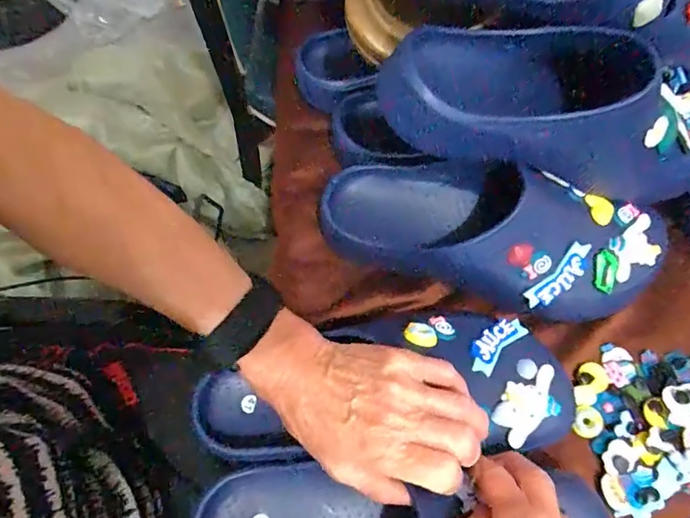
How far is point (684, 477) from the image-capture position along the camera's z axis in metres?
0.38

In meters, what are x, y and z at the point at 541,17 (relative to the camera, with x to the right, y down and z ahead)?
(0.139, -0.172, 0.350)

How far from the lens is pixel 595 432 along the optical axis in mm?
393

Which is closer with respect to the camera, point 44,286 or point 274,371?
point 274,371

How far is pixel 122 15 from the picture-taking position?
4.652 feet

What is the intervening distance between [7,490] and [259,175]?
728mm

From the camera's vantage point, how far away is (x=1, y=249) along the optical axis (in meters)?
0.80

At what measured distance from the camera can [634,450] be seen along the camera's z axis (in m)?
0.38

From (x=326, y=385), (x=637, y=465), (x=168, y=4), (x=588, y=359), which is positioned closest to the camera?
(x=326, y=385)

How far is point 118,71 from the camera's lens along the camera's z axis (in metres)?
0.99

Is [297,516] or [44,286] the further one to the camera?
[44,286]

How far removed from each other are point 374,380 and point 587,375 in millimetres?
216

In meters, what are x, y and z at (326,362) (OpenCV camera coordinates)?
(-0.012, 0.065, 0.311)

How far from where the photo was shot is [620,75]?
359 millimetres

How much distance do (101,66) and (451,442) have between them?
3.350 ft

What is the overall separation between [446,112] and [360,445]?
0.902 feet

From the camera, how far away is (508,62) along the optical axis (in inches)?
14.80

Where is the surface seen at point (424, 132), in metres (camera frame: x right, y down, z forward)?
(0.069, -0.110, 0.427)

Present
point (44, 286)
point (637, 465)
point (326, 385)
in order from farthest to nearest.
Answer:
point (44, 286) > point (637, 465) > point (326, 385)

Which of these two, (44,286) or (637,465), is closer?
(637,465)

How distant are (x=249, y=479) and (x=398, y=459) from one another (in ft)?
0.44

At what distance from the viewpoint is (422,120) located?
0.42m

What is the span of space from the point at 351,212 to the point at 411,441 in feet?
0.75
